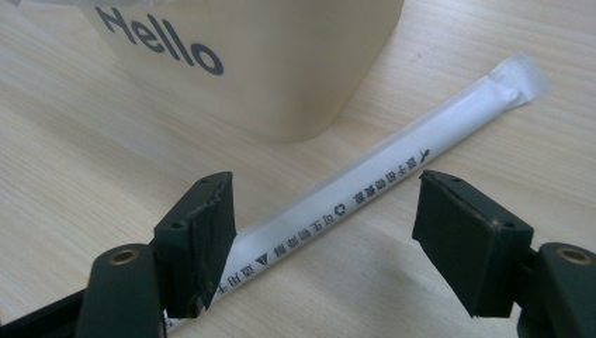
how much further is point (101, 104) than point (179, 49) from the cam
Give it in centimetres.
4.9 centimetres
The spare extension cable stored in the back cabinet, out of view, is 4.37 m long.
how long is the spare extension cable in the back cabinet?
The spare extension cable is 4.37 m long.
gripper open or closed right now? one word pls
Open
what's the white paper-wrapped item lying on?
The light wood-grain surface
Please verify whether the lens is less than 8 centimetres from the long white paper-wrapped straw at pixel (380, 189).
No
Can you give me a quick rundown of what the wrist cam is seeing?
A white paper-wrapped stick-like item with dark printing lies diagonally on a light wood-grain surface. A cream-coloured container with dark lettering stands behind it. Two black gripper fingers come in from the lower left and right.
